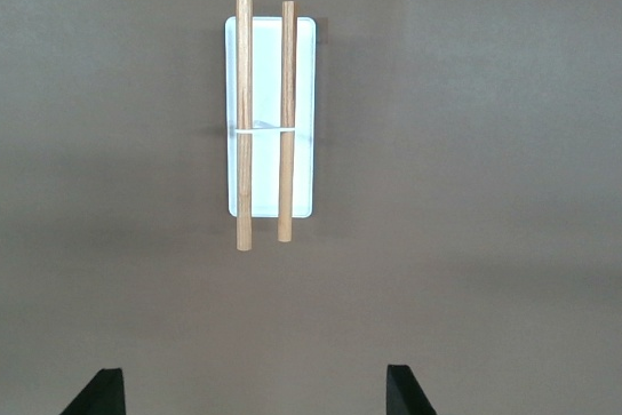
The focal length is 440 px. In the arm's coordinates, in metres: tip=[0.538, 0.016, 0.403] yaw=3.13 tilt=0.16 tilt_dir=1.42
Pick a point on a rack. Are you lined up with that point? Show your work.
Rack: at (265, 77)
Where the gripper would land: (282, 194)
Gap right in the image ≈ -0.018 m
Gap up in the image ≈ 0.122 m
Image right, in the arm's axes = (cos(yaw), sin(yaw)) = (cos(3.13), sin(3.13)) = (-1.000, 0.012)
Image up, in the arm's axes = (-sin(yaw), cos(yaw)) = (-0.012, -1.000)
Move = gap right × image right + gap up × image up = -0.018 × (-1.000, 0.012) + 0.122 × (-0.012, -1.000) = (0.017, -0.122) m
Goal = tip + move = (0.538, 0.016) + (0.017, -0.122) = (0.555, -0.106) m
Distance to move = √(0.017² + (-0.122)²) = 0.123 m
Lined up (within 0.02 m)? 0.123 ≥ 0.02, so no
